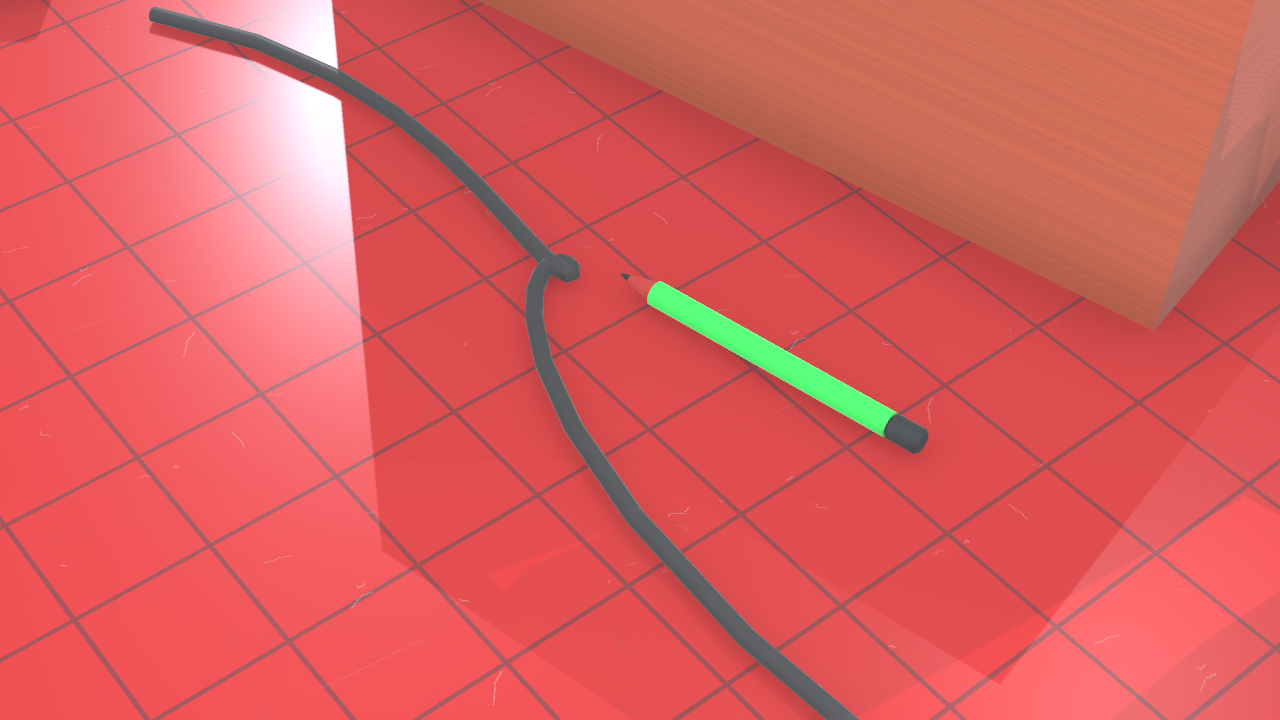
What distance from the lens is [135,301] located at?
649mm

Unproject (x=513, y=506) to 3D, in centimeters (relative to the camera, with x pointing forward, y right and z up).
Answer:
(58.8, -4.0, -4.6)

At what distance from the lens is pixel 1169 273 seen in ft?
2.072

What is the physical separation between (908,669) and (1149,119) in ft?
0.641

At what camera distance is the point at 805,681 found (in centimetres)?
53.7

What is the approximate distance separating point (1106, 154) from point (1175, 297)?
6.6cm

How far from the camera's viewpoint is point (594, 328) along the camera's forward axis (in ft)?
2.116

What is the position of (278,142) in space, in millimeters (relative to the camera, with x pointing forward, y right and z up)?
(712, -137, 83)

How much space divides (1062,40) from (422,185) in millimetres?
239

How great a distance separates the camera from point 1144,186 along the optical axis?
2.025ft

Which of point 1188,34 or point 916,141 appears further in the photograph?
point 916,141

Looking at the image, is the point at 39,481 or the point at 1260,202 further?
the point at 1260,202

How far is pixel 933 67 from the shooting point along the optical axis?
0.645m

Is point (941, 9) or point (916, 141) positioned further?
point (916, 141)

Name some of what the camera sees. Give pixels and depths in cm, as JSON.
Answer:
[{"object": "pen", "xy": [782, 364], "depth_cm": 62.4}]

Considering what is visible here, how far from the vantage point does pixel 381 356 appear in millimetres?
633

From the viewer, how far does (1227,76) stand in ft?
1.881

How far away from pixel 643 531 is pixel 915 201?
0.612ft
